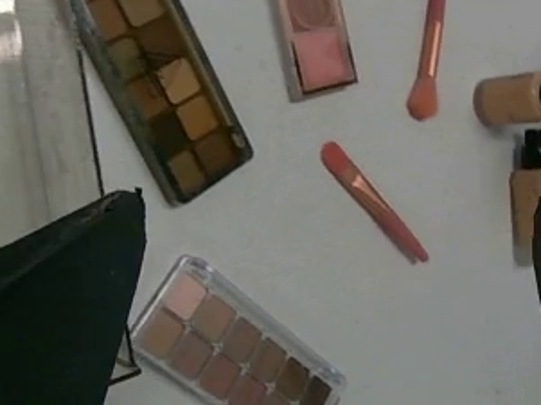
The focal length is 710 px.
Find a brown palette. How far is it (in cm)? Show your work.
Location: (160, 63)
Edges: (106, 87), (199, 42)
Span in the image = √((199 − 106)² + (87 − 42)²) = 103 px
Real span ≈ 5.3 cm
Depth = focal length × real span / span in the image = 710 × 5.3 / 103 = 36.5 cm
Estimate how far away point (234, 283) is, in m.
0.38
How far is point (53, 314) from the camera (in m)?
0.11
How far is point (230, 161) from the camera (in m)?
0.37
